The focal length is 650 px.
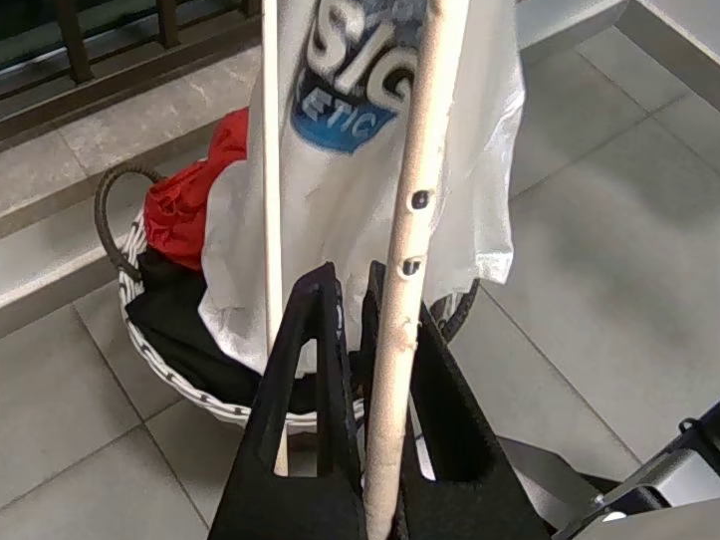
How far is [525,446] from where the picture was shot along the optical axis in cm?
77.1

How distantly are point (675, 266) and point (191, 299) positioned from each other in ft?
3.094

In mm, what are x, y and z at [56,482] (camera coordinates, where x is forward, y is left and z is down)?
(870, 433, 303)

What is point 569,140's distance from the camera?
134.2 centimetres

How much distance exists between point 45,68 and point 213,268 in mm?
388

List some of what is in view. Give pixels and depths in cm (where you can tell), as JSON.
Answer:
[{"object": "red cloth", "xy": [192, 193], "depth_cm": 72.8}, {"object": "black garment", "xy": [173, 323], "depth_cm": 67.4}, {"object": "white wire hanger", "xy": [417, 193]}]

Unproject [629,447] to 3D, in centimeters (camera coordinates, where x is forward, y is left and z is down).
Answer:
(106.3, -42.8, 28.5)

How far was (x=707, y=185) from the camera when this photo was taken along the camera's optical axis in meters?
1.358

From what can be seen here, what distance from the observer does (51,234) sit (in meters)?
0.873

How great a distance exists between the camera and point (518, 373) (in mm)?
1086

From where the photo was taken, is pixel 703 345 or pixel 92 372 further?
pixel 703 345

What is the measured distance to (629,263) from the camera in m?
1.233

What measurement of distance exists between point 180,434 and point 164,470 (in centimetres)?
5.7

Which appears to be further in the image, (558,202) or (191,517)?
(558,202)

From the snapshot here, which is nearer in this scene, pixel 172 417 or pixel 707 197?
pixel 172 417

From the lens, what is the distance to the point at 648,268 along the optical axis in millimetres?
1237

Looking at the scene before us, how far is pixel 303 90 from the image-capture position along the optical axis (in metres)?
0.413

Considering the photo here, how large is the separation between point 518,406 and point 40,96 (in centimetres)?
83.3
